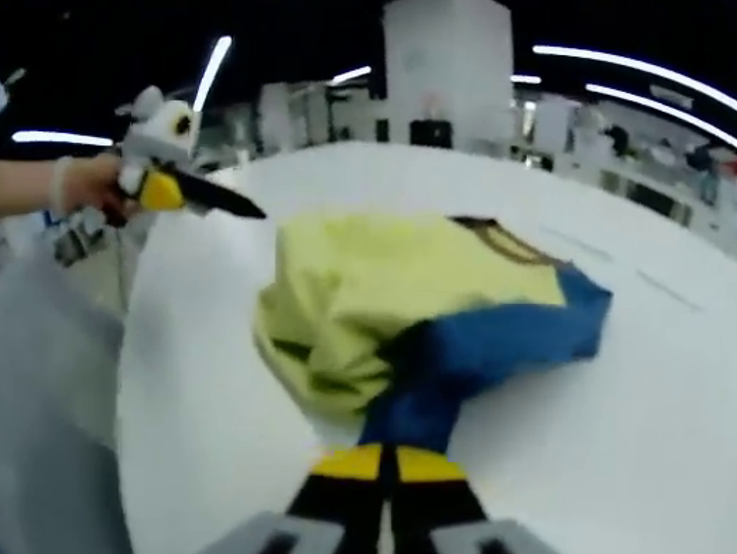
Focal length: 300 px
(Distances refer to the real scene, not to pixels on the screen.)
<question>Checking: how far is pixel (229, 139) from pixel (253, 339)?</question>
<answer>Roughly 232 inches</answer>
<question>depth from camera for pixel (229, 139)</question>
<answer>Roughly 188 inches</answer>
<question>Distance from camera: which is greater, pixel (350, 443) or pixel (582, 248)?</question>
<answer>Pixel (582, 248)</answer>
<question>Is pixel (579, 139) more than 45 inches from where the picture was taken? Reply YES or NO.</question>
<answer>YES</answer>
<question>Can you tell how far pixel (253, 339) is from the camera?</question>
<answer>Roughly 9 inches</answer>
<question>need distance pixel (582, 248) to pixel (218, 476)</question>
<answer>Roughly 19 inches</answer>
